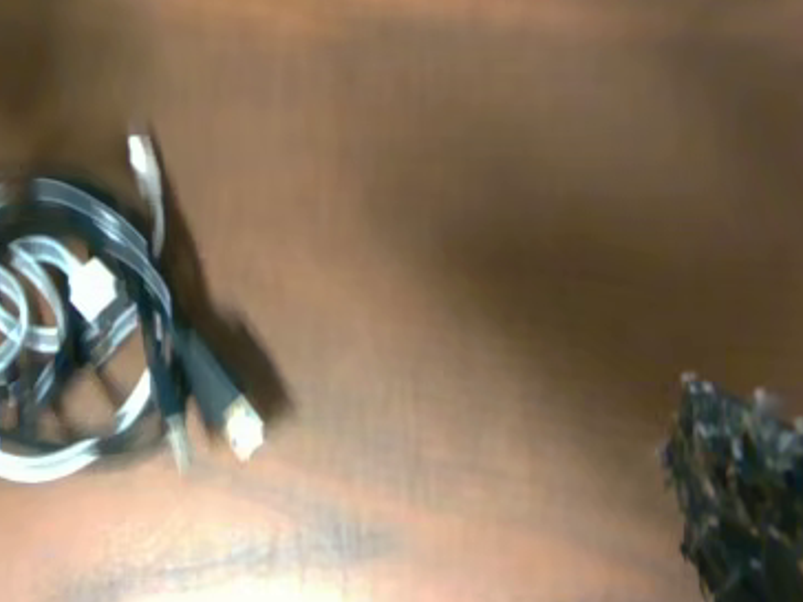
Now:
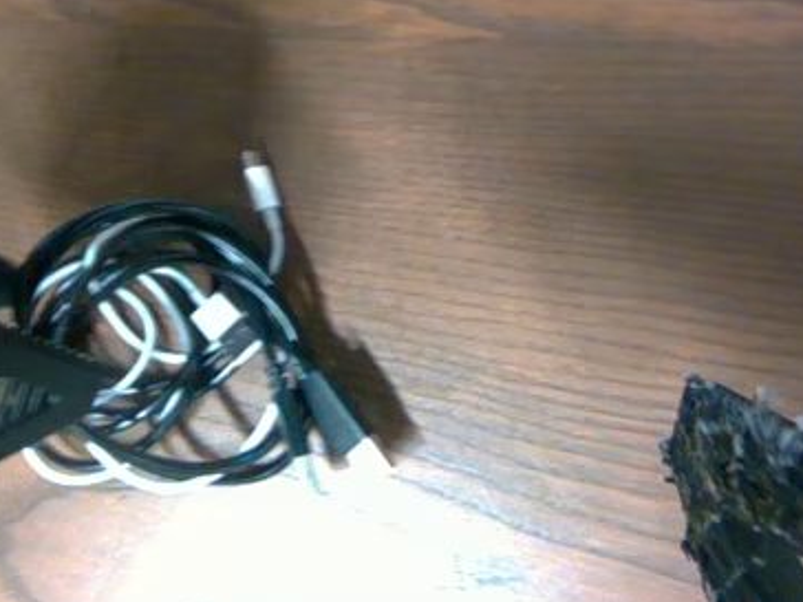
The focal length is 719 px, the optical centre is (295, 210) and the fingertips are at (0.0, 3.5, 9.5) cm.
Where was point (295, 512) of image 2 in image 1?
[169, 495]
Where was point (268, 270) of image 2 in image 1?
[148, 244]
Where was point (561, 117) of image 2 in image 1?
[434, 103]
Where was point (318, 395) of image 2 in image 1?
[196, 370]
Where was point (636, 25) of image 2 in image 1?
[499, 15]
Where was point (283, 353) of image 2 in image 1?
[162, 330]
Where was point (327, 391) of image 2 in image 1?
[205, 363]
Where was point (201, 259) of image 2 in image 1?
[80, 232]
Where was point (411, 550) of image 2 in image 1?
[285, 526]
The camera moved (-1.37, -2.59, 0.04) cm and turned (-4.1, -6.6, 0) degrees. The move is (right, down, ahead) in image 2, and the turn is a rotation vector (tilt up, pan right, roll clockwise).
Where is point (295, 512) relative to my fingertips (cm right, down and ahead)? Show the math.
Same point in image 1: (169, 495)
Lens distortion: small
Corrected for the turn = (169, 495) rotated by (4.1, 6.6, 0) degrees = (255, 434)
Parallax in y = 434 − 512 = -78 px
Pixels from centre = 434 − 210 = 224 px
Depth = (focal length × move down − pixels from centre × move ahead) ÷ parallax = (719 × (-2.59) − 224 × 0.04) ÷ (-78) = (-1862.21 − 8.96) ÷ (-78) = -1871.17 ÷ (-78) = 24.0 cm
Right of the camera = (x − centre x) × depth ÷ focal length = (295 − 295) × 24.0 ÷ 719 = 0.0 cm
Down from the camera = (y − centre y) × depth ÷ focal length = (512 − 210) × 24.0 ÷ 719 = 10.1 cm
Offset = (right, down, depth) − fingertips = (0.0, 10.1, 24.0) − (0.0, 3.5, 9.5) = (0.0, 6.6, 14.5) cm
Between the fingers? no
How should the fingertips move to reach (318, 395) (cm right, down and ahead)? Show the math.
Same point in image 1: (196, 370)
Lens distortion: small
Corrected for the turn = (196, 370) rotated by (4.1, 6.6, 0) degrees = (280, 316)
Parallax in y = 316 − 395 = -79 px
Pixels from centre = 316 − 210 = 106 px
Depth = (focal length × move down − pixels from centre × move ahead) ÷ parallax = (719 × (-2.59) − 106 × 0.04) ÷ (-79) = (-1862.21 − 4.24) ÷ (-79) = -1866.45 ÷ (-79) = 23.6 cm
Right of the camera = (x − centre x) × depth ÷ focal length = (318 − 295) × 23.6 ÷ 719 = 0.8 cm
Down from the camera = (y − centre y) × depth ÷ focal length = (395 − 210) × 23.6 ÷ 719 = 6.1 cm
Offset = (right, down, depth) − fingertips = (0.8, 6.1, 23.6) − (0.0, 3.5, 9.5) = (0.8, 2.6, 14.1) cm
Between the fingers? no
